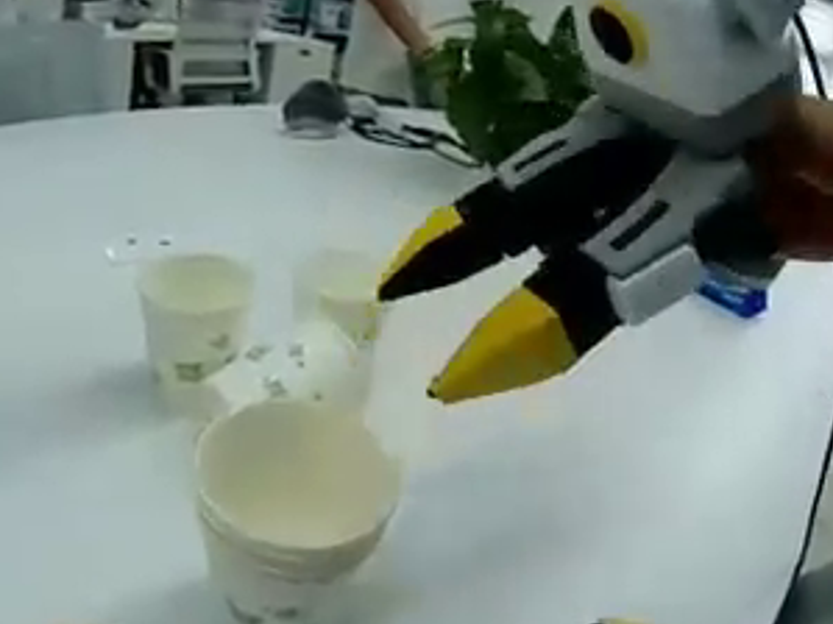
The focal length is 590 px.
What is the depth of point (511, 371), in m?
0.200
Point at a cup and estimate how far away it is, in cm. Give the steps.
Location: (296, 486)
Endpoints: (201, 525), (385, 525)
Apparent size = 385 - 201 = 184 px
Physical size ≈ 6.6 cm
Distance = focal length · physical size / apparent size = 590 · 6.6 / 184 = 21.2 cm
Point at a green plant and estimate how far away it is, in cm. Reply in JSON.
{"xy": [508, 84], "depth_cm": 72.4}
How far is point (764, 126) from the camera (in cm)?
16.3
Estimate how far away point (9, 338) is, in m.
0.409
